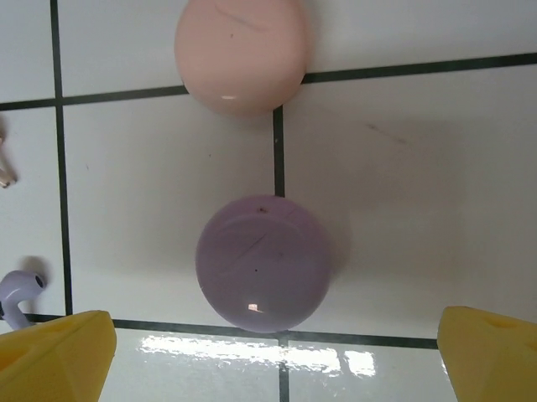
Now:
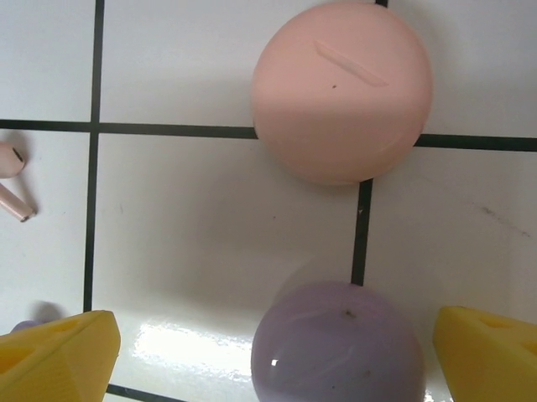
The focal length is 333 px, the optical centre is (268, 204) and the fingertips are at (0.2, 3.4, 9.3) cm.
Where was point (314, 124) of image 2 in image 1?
[222, 67]
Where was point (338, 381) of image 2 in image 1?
[259, 265]
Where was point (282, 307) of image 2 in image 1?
[214, 220]
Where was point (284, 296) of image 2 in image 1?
[217, 211]
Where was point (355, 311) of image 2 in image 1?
[267, 207]
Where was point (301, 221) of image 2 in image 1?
[231, 155]
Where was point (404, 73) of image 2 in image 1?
[280, 18]
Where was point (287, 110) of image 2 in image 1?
[201, 60]
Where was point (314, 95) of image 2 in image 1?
[218, 44]
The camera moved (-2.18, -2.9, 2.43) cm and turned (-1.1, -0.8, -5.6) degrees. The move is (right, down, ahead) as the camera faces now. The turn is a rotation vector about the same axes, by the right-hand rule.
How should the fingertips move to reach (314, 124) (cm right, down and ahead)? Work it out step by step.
Match in image 1: (222, 67)
Lens distortion: small
Corrected for the turn = (222, 67) rotated by (1.1, 0.8, 5.6) degrees = (240, 56)
Parallax in x = 240 - 314 = -74 px
Pixels from centre = 240 - 268 = -28 px
Depth = (focal length * move right - pixels from centre * move ahead) / parallax = (333 * (-2.18) - (-28) * 2.43) / (-74) = (-725.94 - (-68.04)) / (-74) = -657.9 / (-74) = 8.9 cm
Right of the camera = (x - centre x) * depth / focal length = (314 - 268) * 8.9 / 333 = 1.2 cm
Down from the camera = (y - centre y) * depth / focal length = (124 - 204) * 8.9 / 333 = -2.1 cm
From the fingertips = (right, down, depth) - fingertips = (1.2, -2.1, 8.9) - (0.2, 3.4, 9.3) = (1.0, -5.5, -0.4) cm
Between the fingers? no
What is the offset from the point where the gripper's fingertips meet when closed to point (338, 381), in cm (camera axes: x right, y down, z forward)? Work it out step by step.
Match in image 1: (259, 265)
Lens distortion: small
Corrected for the turn = (259, 265) rotated by (1.1, 0.8, 5.6) degrees = (258, 257)
Parallax in y = 257 - 381 = -124 px
Pixels from centre = 257 - 204 = 53 px
Depth = (focal length * move down - pixels from centre * move ahead) / parallax = (333 * (-2.9) - 53 * 2.43) / (-124) = (-965.7 - 128.79) / (-124) = -1094.49 / (-124) = 8.8 cm
Right of the camera = (x - centre x) * depth / focal length = (338 - 268) * 8.8 / 333 = 1.8 cm
Down from the camera = (y - centre y) * depth / focal length = (381 - 204) * 8.8 / 333 = 4.7 cm
From the fingertips = (right, down, depth) - fingertips = (1.8, 4.7, 8.8) - (0.2, 3.4, 9.3) = (1.6, 1.3, -0.5) cm
Between the fingers? maybe
